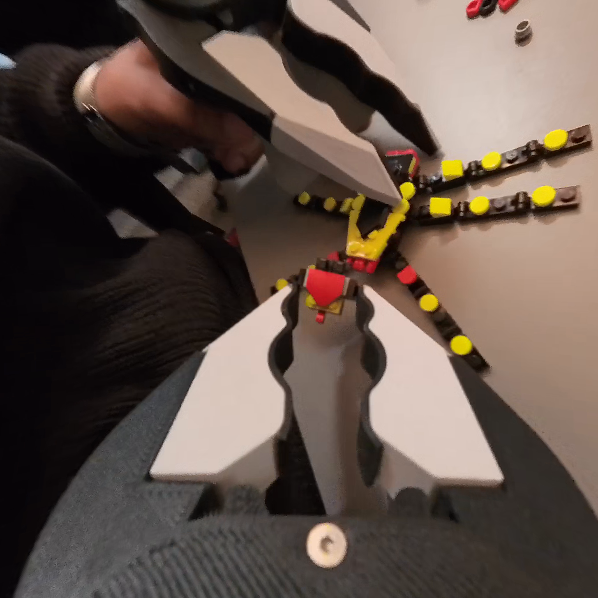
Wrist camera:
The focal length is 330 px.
1. The spot at (2,119) vs the spot at (405,211): is the first one farther from the camera?
Yes.
2. how much further is the spot at (339,27) than the spot at (250,420) from the cam
Roughly 91 mm farther from the camera.
3. Estimate the distance that separates the spot at (2,119) and the spot at (405,211).
I'd say 307 mm.
4. Please report the distance between the lens and the spot at (580,162).
Approximately 129 mm.
